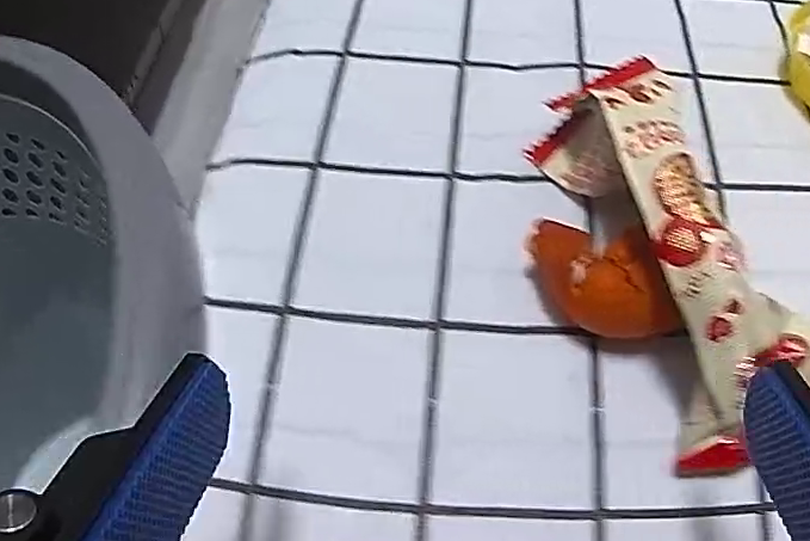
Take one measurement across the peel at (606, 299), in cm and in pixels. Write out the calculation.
Real span ≈ 3.0 cm
Endpoints: (578, 228), (624, 343)
Span in pixels = √((624 − 578)² + (343 − 228)²) = 124 px
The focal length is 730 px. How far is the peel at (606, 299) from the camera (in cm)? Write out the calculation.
Distance from the camera = focal length × real span / span in pixels = 730 × 3.0 / 124 = 17.7 cm
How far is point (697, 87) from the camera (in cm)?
23.7
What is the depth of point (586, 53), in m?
0.244
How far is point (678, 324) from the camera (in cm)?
16.6
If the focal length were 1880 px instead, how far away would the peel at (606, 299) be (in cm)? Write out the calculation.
Distance from the camera = focal length × real span / span in pixels = 1880 × 3.0 / 124 = 45.5 cm
